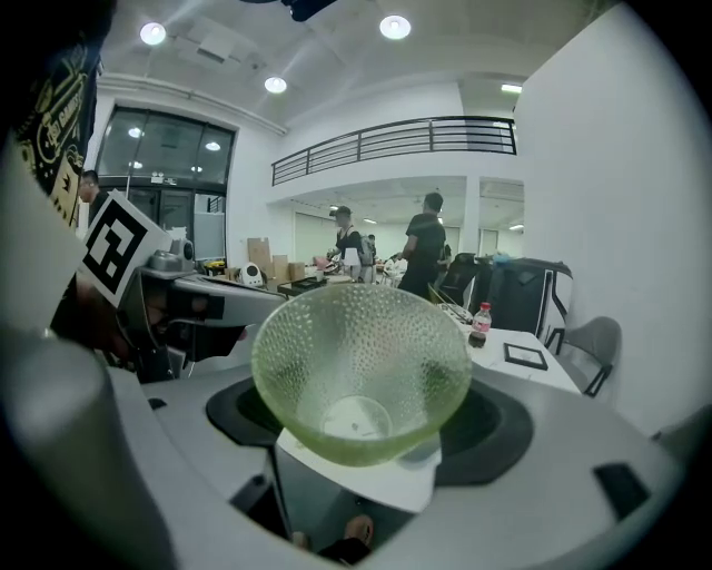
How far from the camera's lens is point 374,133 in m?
2.925

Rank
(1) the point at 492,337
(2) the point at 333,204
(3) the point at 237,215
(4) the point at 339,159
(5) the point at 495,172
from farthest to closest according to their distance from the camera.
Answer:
(2) the point at 333,204 → (3) the point at 237,215 → (4) the point at 339,159 → (5) the point at 495,172 → (1) the point at 492,337

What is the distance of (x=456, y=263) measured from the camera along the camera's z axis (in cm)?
217.8

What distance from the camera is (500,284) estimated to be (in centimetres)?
115.6

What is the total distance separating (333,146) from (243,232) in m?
3.455

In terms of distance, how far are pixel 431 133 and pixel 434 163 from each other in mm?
730

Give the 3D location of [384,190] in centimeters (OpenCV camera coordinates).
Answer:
(57.3, -214.9, 366.0)

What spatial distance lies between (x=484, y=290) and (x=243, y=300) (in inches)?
85.04

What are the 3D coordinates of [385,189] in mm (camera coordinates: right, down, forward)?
(586, -2126, 3570)

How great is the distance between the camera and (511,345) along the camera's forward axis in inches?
18.37

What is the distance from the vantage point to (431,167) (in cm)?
244.9

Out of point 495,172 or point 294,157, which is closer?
point 495,172

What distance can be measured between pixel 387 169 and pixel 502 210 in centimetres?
349.4

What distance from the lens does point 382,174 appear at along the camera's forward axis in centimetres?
289.9

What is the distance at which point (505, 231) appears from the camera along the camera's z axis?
503.3 centimetres

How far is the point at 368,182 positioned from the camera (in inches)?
121.16

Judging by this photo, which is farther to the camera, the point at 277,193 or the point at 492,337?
the point at 277,193
